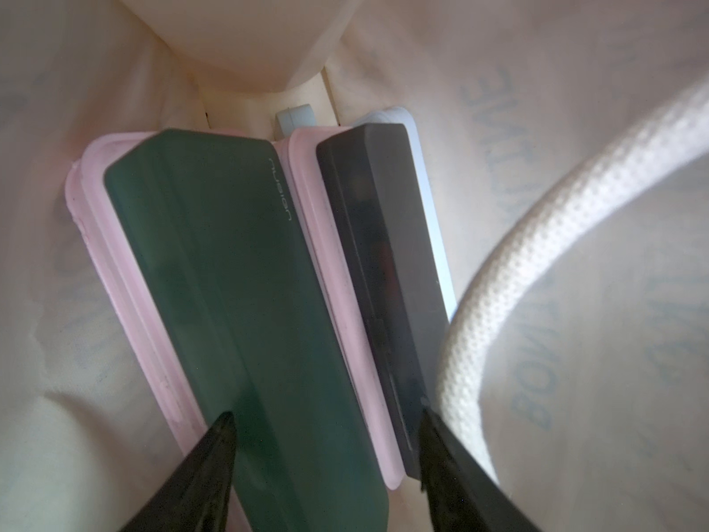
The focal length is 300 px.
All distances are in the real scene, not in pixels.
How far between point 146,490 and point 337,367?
0.108 m

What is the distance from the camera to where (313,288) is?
0.138 m

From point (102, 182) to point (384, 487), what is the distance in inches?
7.56

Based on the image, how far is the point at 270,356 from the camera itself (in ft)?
0.360

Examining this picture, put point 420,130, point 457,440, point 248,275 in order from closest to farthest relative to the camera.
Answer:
point 457,440
point 248,275
point 420,130

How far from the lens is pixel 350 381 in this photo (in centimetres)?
15.5

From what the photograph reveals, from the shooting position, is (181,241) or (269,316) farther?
(269,316)

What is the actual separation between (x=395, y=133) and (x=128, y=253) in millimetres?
139

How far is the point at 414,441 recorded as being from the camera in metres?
0.173

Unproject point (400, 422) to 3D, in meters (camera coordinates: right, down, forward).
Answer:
(0.025, 0.082, 0.173)

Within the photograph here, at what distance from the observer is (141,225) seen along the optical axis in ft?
0.282

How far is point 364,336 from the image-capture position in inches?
6.41

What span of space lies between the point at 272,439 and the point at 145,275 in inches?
2.73

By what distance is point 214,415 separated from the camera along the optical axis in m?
0.100

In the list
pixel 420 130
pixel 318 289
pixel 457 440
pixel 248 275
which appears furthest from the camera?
pixel 420 130

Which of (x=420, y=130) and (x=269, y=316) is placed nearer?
(x=269, y=316)

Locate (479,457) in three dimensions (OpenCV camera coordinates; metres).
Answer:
(0.036, 0.053, 0.094)

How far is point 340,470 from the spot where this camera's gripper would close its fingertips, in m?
0.057

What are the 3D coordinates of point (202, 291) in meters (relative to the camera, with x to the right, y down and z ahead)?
(-0.049, 0.008, 0.091)

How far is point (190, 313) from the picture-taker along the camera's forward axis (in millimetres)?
92

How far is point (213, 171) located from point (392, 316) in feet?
0.347

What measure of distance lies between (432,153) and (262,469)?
18.1cm

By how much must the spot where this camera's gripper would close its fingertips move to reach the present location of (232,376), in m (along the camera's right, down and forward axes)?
(-0.032, -0.014, 0.003)

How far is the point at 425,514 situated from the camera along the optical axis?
0.172m

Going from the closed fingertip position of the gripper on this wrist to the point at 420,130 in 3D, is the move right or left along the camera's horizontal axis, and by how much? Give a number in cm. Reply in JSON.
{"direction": "right", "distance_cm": 5.0}

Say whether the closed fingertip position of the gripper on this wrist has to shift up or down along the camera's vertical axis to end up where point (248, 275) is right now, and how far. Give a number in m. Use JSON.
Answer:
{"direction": "up", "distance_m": 0.046}

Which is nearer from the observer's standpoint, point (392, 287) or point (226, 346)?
point (226, 346)
